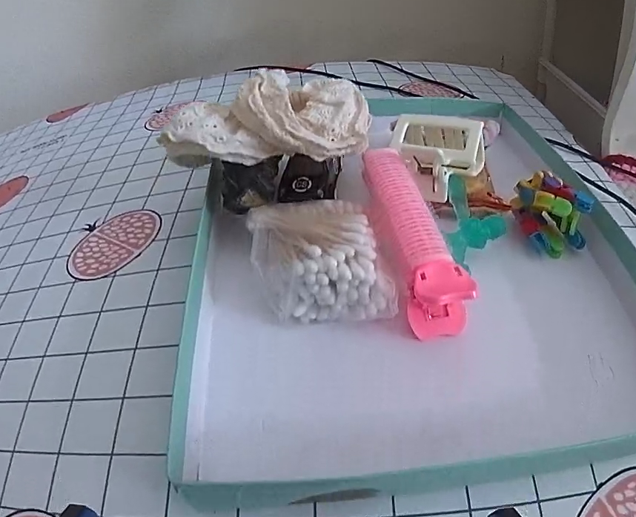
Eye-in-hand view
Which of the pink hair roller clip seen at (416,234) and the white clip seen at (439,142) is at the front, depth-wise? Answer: The pink hair roller clip.
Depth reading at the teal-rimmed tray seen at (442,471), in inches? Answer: 5.2 in.
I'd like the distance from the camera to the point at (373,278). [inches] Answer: 7.7 in.
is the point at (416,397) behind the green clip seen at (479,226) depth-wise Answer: No.
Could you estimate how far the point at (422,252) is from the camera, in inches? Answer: 7.9 in.
